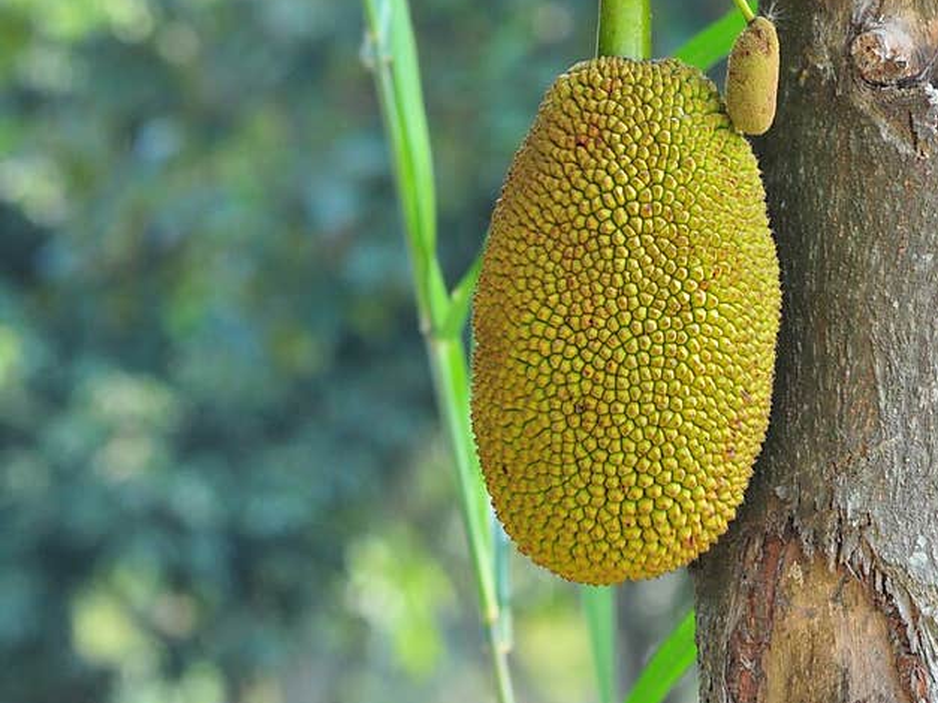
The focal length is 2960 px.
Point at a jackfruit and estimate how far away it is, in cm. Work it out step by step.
Pixel: (623, 323)
Edge pixels: (606, 582), (644, 65)
Size in pixels = sqrt((644 - 606)^2 + (582 - 65)^2) = 518 px
Actual size ≈ 20.0 cm
Distance from the camera = focal length * actual size / size in pixels = 2960 * 20.0 / 518 = 114.3 cm
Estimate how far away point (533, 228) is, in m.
1.154
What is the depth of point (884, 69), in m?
1.162
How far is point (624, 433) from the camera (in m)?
1.128
